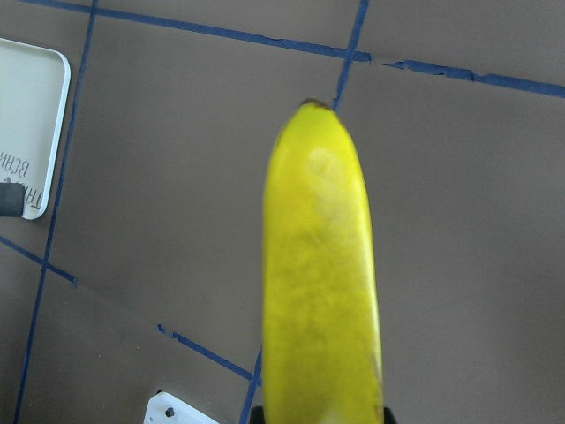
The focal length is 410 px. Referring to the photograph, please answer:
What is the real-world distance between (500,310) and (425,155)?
165 mm

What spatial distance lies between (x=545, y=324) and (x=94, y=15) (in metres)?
0.682

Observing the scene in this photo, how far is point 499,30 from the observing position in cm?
38.1

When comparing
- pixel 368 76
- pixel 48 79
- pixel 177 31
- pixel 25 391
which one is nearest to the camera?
pixel 368 76

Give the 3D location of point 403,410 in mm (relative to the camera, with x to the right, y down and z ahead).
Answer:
(126, 211, 430)

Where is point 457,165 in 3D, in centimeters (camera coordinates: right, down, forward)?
(17.1, -4.4, 40.0)

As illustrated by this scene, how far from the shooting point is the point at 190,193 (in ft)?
1.750

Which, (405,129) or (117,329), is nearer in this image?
(405,129)

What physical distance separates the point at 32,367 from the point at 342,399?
74.5 cm

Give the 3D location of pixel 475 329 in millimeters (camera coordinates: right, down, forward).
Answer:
(188, 117, 399)

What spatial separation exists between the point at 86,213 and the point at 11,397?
37.8 cm

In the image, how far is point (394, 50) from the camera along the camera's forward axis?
421mm

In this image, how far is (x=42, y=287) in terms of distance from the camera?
26.00 inches

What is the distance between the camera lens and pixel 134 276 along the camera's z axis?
57.9 centimetres

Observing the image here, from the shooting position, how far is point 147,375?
57.4 cm

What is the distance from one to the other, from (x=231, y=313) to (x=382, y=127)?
0.288 metres

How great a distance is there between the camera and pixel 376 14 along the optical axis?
0.427 meters

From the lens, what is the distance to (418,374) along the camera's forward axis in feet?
1.387

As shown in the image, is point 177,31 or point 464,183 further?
point 177,31

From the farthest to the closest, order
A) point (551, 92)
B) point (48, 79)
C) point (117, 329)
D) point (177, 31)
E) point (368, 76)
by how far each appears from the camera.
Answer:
1. point (48, 79)
2. point (117, 329)
3. point (177, 31)
4. point (368, 76)
5. point (551, 92)

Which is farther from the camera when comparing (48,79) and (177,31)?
(48,79)

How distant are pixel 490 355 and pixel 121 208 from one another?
1.618 feet

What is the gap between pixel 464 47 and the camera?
15.52 inches
